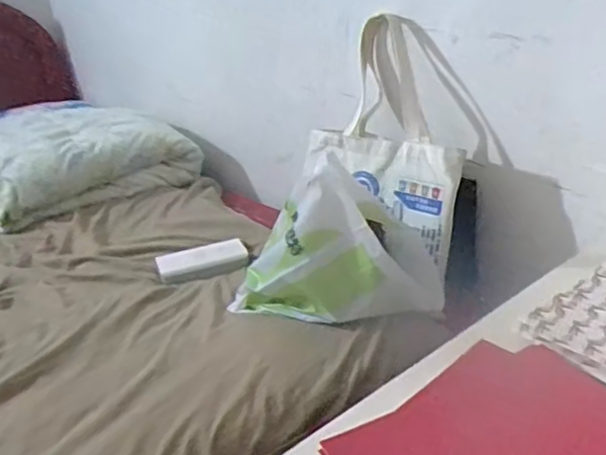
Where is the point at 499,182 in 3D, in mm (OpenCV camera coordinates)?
(328, -75, 1012)

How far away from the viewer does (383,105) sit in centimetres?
112.1

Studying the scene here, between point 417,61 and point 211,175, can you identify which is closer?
point 417,61

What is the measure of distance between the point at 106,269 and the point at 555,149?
853 millimetres

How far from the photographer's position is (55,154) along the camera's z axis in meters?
1.453

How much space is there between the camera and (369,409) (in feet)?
1.917

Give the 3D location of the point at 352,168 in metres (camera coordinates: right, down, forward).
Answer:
(0.086, -0.103, 1.061)

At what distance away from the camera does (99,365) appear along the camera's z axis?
917mm

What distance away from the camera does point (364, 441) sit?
21.66 inches

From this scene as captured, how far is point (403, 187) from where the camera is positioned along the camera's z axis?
1.004 meters

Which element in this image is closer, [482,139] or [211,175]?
[482,139]

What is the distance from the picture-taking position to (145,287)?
1.128 metres

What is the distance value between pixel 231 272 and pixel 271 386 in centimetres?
35.0

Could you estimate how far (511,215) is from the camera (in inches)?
39.53

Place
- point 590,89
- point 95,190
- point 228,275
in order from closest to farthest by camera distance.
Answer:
point 590,89
point 228,275
point 95,190

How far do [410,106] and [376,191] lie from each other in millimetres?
152

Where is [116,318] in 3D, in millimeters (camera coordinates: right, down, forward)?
(-317, 155, 1029)

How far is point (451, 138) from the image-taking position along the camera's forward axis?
3.406 ft

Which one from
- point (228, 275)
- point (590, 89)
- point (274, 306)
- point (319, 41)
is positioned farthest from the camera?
point (319, 41)

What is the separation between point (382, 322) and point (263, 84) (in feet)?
2.516

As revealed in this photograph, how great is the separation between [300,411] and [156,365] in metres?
0.238

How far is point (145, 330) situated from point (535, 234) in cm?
64.9

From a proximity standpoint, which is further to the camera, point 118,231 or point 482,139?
point 118,231
